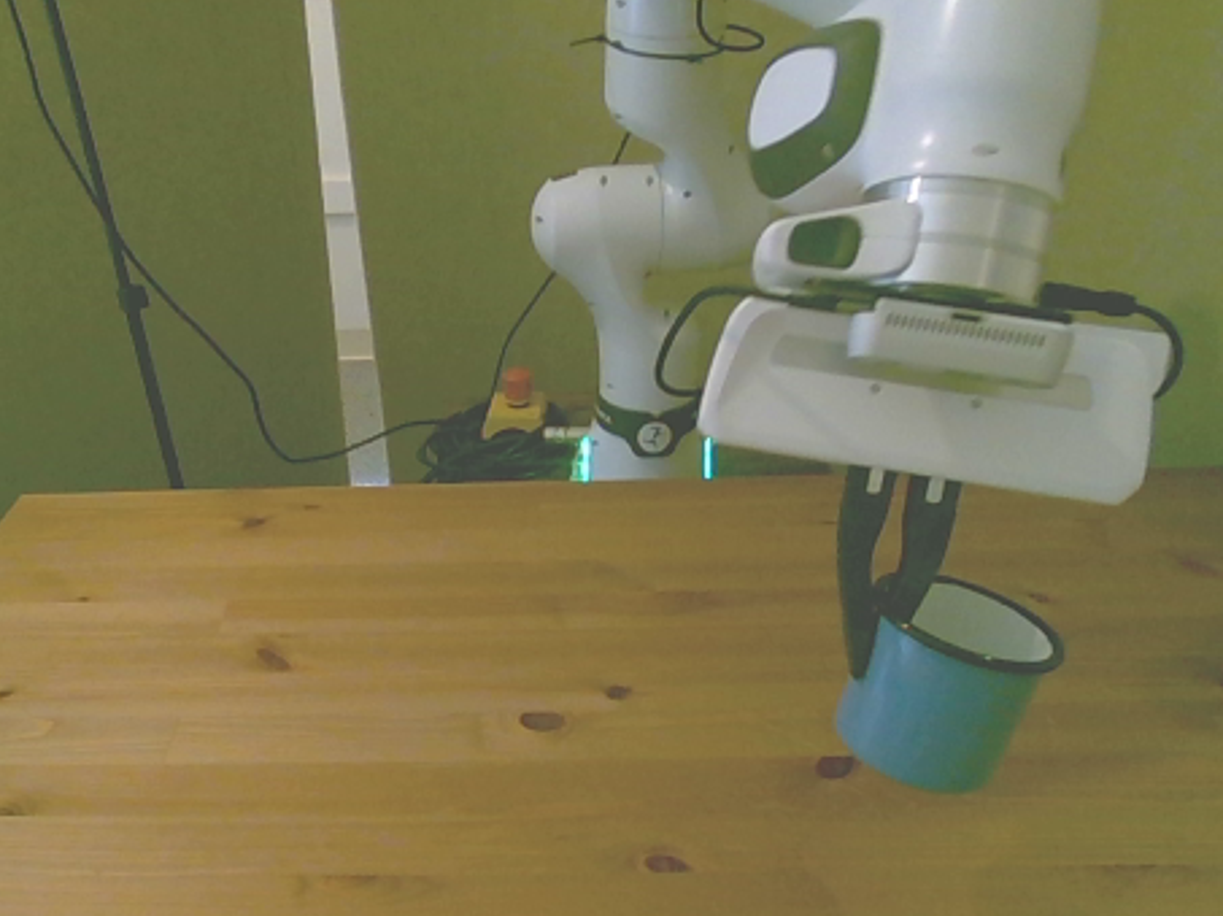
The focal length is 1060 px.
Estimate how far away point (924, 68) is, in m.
0.464
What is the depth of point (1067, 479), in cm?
48.0
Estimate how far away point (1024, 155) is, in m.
0.456
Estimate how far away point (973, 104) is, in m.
0.454
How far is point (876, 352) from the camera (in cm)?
49.3
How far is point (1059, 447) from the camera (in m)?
0.479
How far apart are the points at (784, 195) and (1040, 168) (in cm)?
12.8
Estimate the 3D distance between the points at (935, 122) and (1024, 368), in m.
0.116
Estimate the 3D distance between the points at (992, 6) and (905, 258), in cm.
10.7
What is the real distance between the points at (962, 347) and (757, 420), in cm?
9.6
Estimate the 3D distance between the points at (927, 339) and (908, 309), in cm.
1.7
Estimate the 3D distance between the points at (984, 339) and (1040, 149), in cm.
8.2
